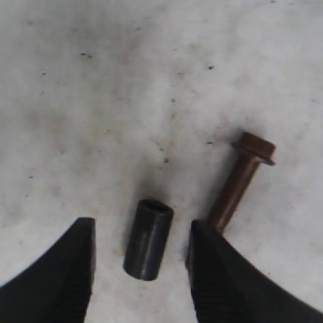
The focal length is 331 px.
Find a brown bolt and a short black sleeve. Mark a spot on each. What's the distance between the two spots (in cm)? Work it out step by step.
Brown bolt: pixel (241, 180), depth ≈ 15.6 cm
Short black sleeve: pixel (149, 237), depth ≈ 15.6 cm
Difference in the image plane ≈ 5.1 cm
Depth difference = 15.6 − 15.6 = 0.0 cm
Total distance = √(difference in the image plane² + depth difference²) = √(5.1² + 0.0²) = 5.1 cm
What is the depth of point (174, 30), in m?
0.158
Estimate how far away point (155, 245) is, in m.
0.157
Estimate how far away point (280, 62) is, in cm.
15.9
